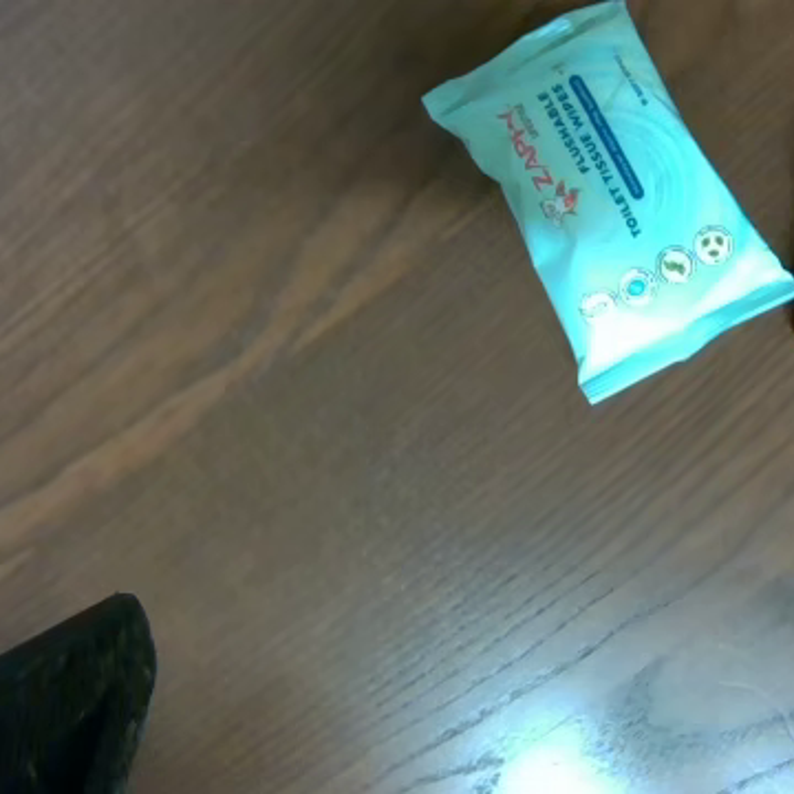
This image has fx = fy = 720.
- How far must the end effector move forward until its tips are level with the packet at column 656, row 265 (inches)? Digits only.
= 6.9
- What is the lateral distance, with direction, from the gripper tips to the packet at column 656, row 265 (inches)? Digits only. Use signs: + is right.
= +2.1
